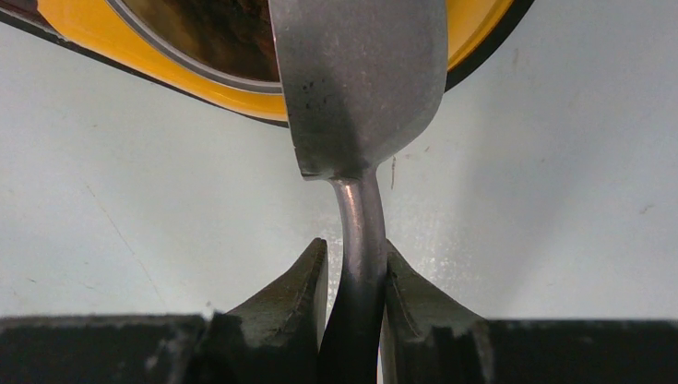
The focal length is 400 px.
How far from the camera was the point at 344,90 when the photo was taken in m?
0.090

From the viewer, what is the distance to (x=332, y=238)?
263 millimetres

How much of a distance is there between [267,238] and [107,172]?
111mm

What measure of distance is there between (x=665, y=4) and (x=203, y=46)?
0.187m

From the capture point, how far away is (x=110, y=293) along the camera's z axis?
34.4 cm

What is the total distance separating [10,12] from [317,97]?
6.11 inches

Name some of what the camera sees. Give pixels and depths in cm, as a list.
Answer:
- grey metal scoop (359, 68): 9.0 cm

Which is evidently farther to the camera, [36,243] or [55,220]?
[36,243]

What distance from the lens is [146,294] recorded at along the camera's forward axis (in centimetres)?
33.6

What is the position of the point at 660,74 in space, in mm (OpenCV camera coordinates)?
(143, -53, 171)

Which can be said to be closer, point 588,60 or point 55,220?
point 588,60

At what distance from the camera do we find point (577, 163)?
0.203 m

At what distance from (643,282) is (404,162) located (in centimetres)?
17.5

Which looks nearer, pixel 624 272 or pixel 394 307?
pixel 394 307

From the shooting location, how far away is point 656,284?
0.241 metres

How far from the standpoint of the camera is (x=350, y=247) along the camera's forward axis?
10.6 cm

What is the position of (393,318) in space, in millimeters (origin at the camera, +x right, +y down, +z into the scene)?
(12, 29, 89)

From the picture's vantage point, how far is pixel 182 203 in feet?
0.872
